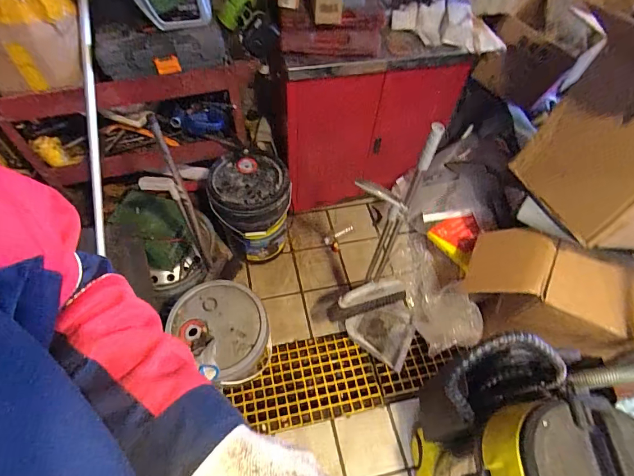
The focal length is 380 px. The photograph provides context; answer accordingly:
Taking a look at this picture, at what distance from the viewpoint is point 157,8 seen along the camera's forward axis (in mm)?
1118

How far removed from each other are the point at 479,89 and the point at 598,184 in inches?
35.82

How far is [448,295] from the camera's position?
1482mm

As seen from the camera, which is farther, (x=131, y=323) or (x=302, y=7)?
(x=302, y=7)

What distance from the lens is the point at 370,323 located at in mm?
1567

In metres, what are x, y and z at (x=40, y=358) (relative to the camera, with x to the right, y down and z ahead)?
(-0.146, 0.064, 0.201)

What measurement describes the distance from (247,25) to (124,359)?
4.150 ft

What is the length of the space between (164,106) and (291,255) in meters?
0.807

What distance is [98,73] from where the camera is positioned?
121.1 centimetres

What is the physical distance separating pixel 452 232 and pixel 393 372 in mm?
624

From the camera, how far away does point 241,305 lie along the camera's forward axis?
1.229m

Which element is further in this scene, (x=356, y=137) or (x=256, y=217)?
(x=356, y=137)

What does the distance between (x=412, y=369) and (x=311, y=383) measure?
1.307 feet

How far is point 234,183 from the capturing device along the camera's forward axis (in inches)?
56.57

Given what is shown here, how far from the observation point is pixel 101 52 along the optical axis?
1.170 metres

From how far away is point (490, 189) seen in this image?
66.03 inches

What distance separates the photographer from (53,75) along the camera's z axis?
1156mm

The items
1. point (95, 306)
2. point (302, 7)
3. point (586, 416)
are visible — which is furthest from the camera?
point (302, 7)

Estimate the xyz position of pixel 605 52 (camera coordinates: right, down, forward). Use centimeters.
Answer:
(71.0, -45.8, 93.6)

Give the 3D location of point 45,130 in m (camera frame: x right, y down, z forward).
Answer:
(-0.956, -0.377, 1.337)

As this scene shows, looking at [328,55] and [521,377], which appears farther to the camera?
[328,55]

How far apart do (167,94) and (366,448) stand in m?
1.396

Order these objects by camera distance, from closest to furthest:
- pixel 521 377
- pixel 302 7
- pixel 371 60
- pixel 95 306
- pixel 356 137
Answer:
pixel 95 306
pixel 521 377
pixel 302 7
pixel 371 60
pixel 356 137
